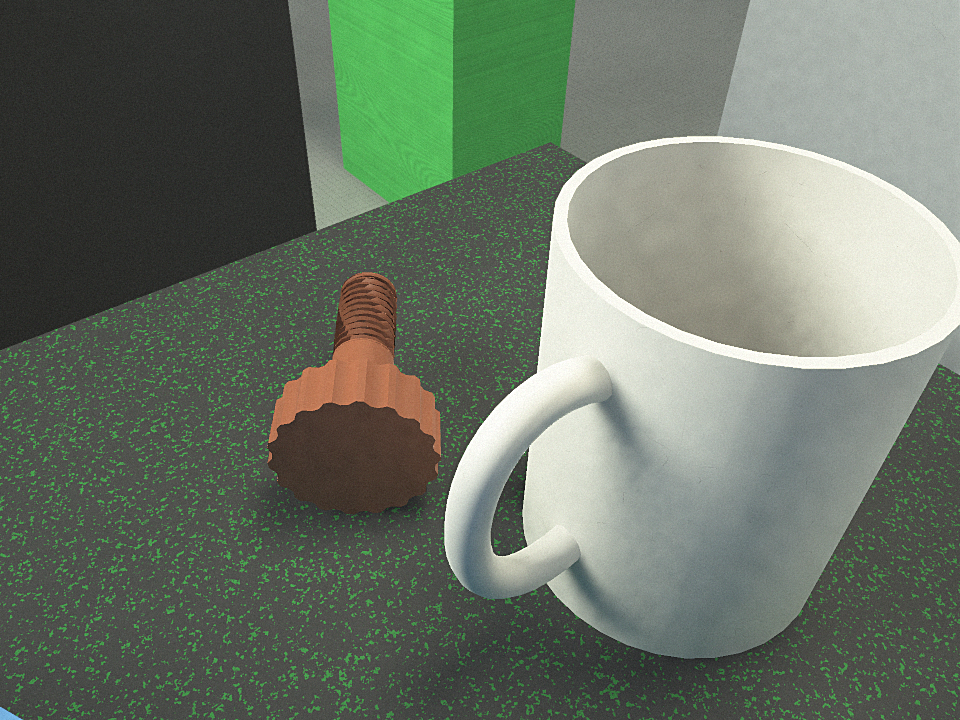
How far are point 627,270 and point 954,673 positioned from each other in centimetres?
13.5

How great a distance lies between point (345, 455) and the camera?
0.224m

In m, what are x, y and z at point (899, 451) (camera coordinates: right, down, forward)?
(0.138, 0.030, 0.267)

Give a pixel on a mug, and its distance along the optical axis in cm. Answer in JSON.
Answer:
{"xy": [696, 426], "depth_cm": 15.6}

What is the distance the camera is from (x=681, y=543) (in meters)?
0.180

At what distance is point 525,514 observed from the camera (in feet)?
0.768

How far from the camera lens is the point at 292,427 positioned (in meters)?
0.215

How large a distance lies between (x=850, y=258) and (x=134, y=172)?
0.540m

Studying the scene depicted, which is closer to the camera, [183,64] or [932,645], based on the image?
[932,645]

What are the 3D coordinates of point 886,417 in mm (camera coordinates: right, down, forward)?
(79, 11, 157)

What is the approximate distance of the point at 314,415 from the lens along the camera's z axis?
21.3 cm

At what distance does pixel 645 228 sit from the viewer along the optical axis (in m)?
0.217

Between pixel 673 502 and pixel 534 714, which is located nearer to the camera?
pixel 673 502

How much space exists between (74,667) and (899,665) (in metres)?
0.212

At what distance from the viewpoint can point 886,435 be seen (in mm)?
164

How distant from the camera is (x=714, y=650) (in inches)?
8.21

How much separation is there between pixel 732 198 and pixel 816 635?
0.389ft

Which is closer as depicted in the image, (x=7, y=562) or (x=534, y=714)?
(x=534, y=714)
